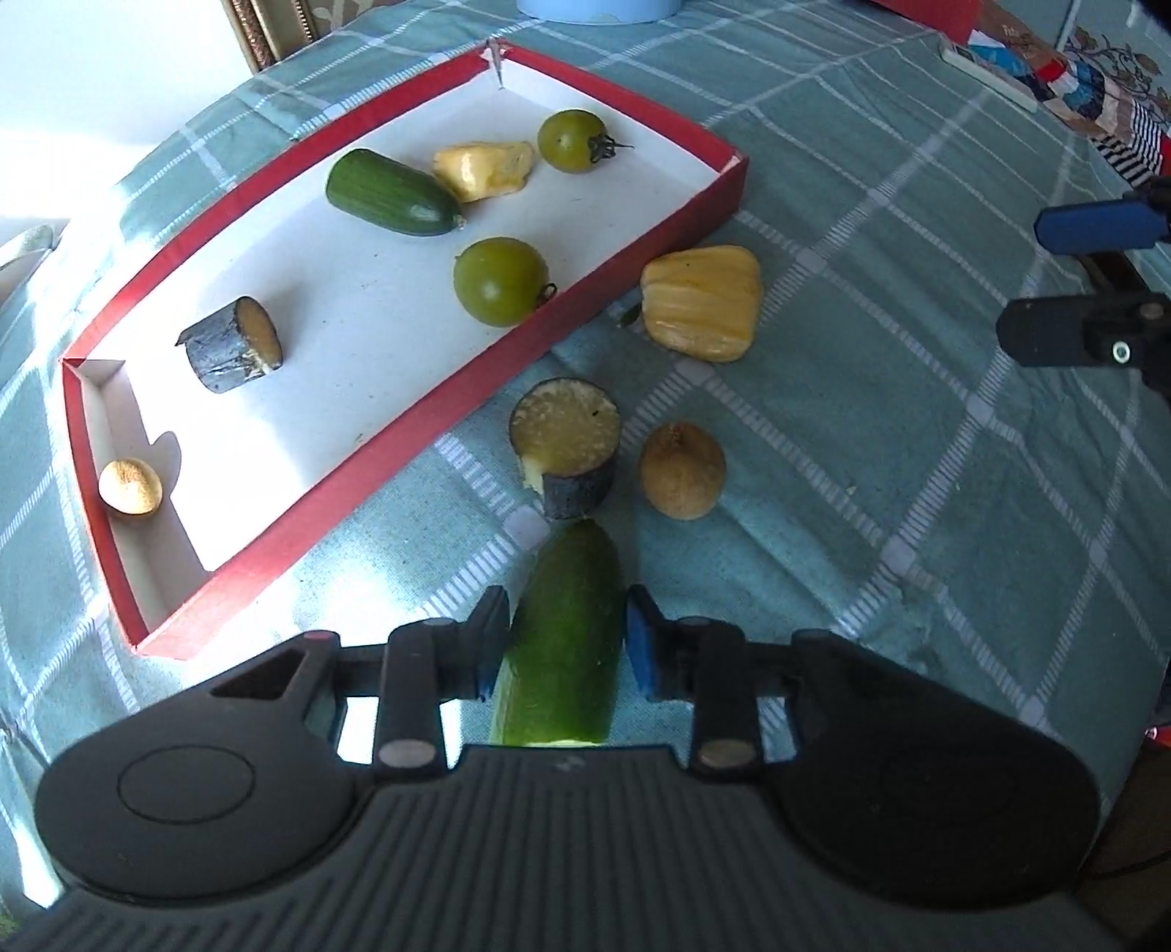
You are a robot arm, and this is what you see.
(1) Should the camera swing right or left to carry the small brown fruit near [130, 488] away from the centre of the view?
[1] right
[2] left
Solution: 1
(2) Imagine looking back at the camera from the far side of the scene. Would the cucumber be on your right or left compared to the brown round fruit near [683, 471]?
[1] left
[2] right
Solution: 2
(3) A person stands across from the camera looking straight at it. To that person, is the dark eggplant stub on the left or right side of the cucumber?
[1] left
[2] right
Solution: 1
(4) If you walked around to the far side and faced the camera, would the dark eggplant stub be on your right or left relative to the small brown fruit near [130, 488]?
[1] left
[2] right
Solution: 1
(5) Treating the picture as a map oriented with south at the top, which is further south: the brown round fruit near [683, 471] or the cucumber?
[1] the cucumber
[2] the brown round fruit
Solution: 1
